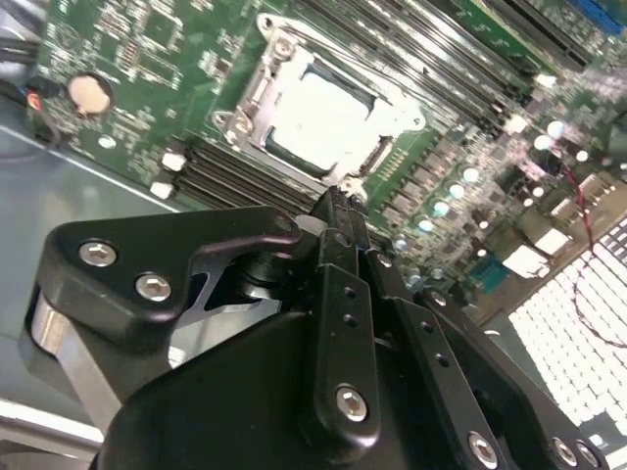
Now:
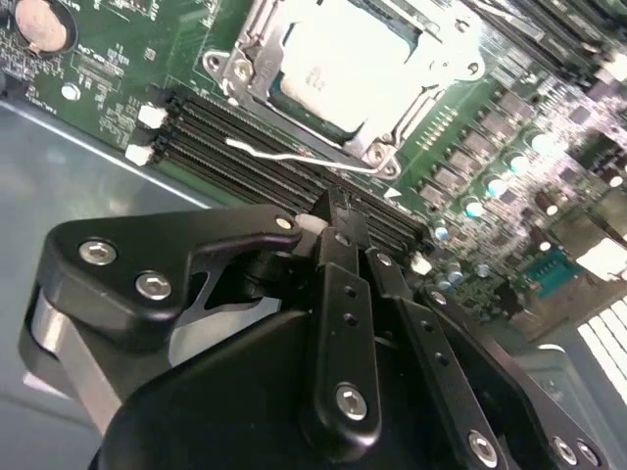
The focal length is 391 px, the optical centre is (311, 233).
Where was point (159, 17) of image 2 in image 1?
[179, 87]
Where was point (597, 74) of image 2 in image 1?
[502, 127]
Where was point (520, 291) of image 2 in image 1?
[468, 289]
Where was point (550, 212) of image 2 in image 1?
[482, 226]
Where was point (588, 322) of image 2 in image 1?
[516, 311]
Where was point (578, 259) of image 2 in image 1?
[504, 262]
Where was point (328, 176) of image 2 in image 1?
[310, 202]
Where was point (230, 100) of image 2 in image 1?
[233, 147]
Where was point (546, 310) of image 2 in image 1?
[487, 304]
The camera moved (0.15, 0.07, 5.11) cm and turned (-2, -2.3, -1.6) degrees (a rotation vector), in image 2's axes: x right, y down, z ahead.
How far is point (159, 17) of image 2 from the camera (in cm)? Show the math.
Same point in image 1: (179, 87)
Lens distortion: small
With the camera's turn undone = (179, 87) rotated by (2, 2.3, 1.6) degrees = (199, 70)
Disparity in y = 70 - 17 = 53 px
Pixels from centre = 70 - 233 = -163 px
Depth = (focal length * move down - pixels from centre * move ahead) / disparity = (391 * 0.07 - (-163) * 5.11) / 53 = (27.37 - (-832.93)) / 53 = 860.3 / 53 = 16.2 cm
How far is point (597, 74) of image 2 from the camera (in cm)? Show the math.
Same point in image 1: (502, 127)
Lens distortion: small
With the camera's turn undone = (502, 127) rotated by (2, 2.3, 1.6) degrees = (527, 116)
Disparity in x = 527 - 597 = -70 px
Pixels from centre = 527 - 311 = 216 px
Depth = (focal length * move right - pixels from centre * move ahead) / disparity = (391 * 0.15 - 216 * 5.11) / (-70) = (58.65 - 1103.76) / (-70) = -1045.11 / (-70) = 14.9 cm
